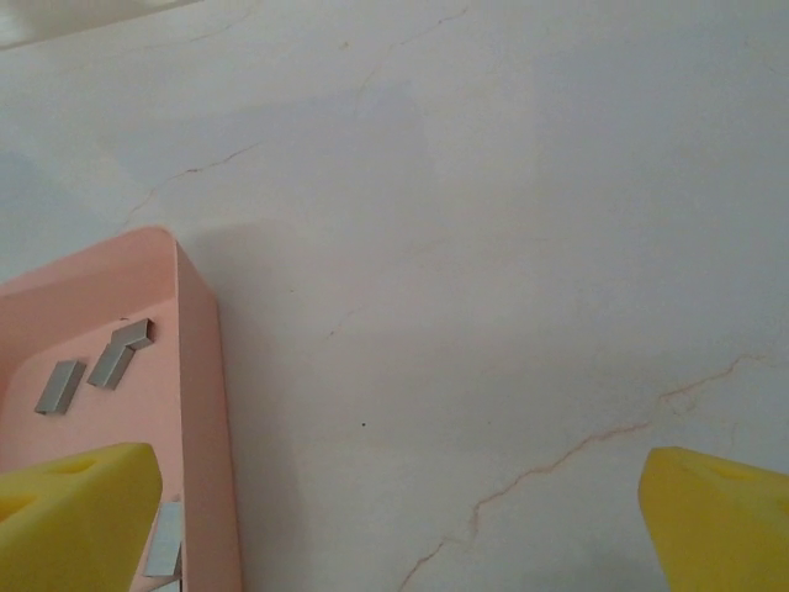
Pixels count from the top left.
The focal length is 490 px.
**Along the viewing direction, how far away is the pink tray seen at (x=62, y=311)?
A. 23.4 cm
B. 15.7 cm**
A.

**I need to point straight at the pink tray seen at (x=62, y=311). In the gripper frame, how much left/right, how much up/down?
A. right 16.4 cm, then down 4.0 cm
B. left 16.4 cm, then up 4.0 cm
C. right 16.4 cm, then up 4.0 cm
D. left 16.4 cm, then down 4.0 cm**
D.

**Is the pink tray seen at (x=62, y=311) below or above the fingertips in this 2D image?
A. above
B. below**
A.

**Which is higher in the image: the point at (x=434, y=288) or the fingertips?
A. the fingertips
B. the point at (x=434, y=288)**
B.

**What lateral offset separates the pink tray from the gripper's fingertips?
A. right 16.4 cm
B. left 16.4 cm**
B.

